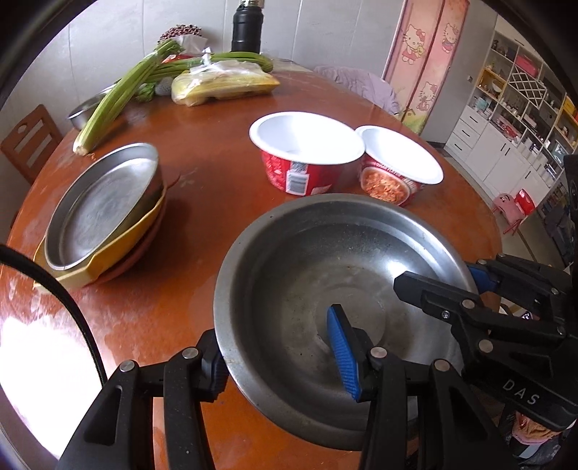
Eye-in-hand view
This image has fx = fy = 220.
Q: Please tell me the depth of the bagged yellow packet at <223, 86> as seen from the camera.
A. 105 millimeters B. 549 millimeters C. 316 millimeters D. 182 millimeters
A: C. 316 millimeters
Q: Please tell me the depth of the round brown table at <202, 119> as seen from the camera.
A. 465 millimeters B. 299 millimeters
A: B. 299 millimeters
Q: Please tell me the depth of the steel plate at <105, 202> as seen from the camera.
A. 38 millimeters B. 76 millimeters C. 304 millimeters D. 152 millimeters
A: D. 152 millimeters
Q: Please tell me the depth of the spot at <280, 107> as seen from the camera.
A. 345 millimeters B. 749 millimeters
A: A. 345 millimeters
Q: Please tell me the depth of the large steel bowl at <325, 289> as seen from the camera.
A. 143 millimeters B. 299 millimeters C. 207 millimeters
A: A. 143 millimeters
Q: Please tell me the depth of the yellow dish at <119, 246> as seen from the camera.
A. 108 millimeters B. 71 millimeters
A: A. 108 millimeters
